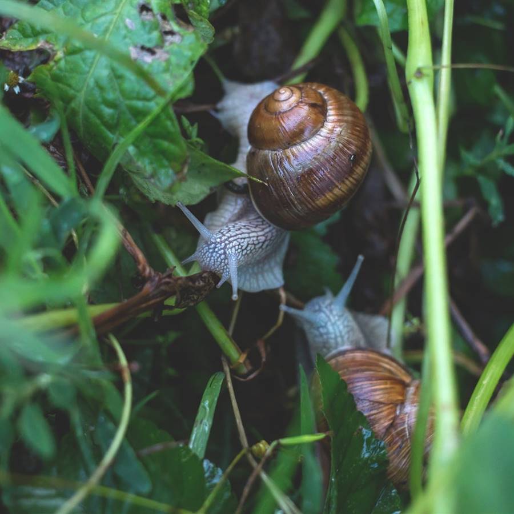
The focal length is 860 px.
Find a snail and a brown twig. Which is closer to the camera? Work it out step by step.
Snail: at (366, 372), depth ~ 23.2 cm
Brown twig: at (156, 298), depth ~ 20.0 cm
Depths: 20.0 < 23.2
Answer: brown twig
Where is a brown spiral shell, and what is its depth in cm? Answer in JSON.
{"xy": [306, 154], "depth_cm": 22.3}
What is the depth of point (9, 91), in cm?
21.8
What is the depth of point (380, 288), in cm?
27.8
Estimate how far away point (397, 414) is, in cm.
22.6
